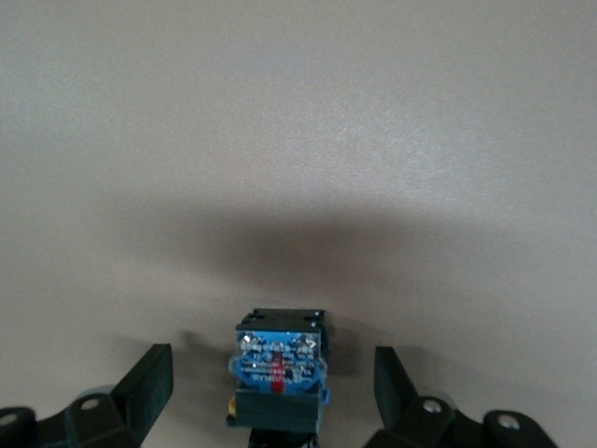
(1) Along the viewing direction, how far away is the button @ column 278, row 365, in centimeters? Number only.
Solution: 13
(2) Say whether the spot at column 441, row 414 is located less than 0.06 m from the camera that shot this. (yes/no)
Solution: No.
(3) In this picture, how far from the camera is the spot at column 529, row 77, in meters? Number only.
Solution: 0.14
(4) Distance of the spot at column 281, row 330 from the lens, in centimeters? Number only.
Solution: 13
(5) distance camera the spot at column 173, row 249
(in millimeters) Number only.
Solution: 165
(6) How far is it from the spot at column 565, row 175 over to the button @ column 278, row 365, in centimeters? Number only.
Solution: 13
